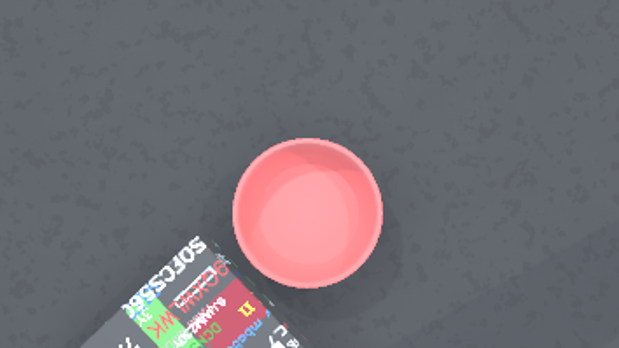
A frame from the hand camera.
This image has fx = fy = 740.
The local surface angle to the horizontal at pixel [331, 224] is 0°.
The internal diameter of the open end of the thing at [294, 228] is 7.7 cm.
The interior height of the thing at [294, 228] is 2.0 cm.
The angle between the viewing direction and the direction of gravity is 5°.
